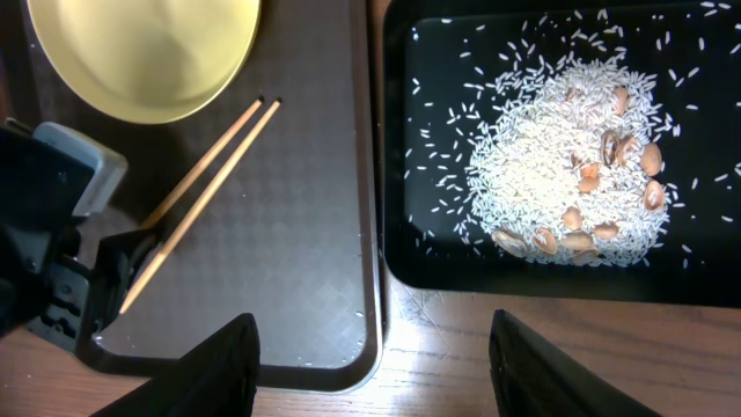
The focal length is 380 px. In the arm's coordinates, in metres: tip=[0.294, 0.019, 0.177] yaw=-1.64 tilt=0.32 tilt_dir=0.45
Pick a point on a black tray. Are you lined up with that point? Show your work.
Black tray: at (703, 154)
Spot straight below the gripper: (410, 216)
Gap right in the picture ≈ 0.184 m
Gap up in the picture ≈ 0.046 m
Picture right, in the arm's axes = (cos(yaw), sin(yaw)) = (cos(-1.64), sin(-1.64)) = (-0.069, -0.998)
Picture up, in the arm's axes = (-sin(yaw), cos(yaw)) = (0.998, -0.069)
Move = gap right × picture right + gap up × picture up = 0.184 × (-0.069, -0.998) + 0.046 × (0.998, -0.069) = (0.033, -0.187) m
Goal = tip + move = (0.294, 0.019) + (0.033, -0.187) = (0.327, -0.168) m
Length of the move = √(0.033² + (-0.187)²) = 0.190 m
Lined up (within 0.02 m)? 0.190 ≥ 0.02, so no
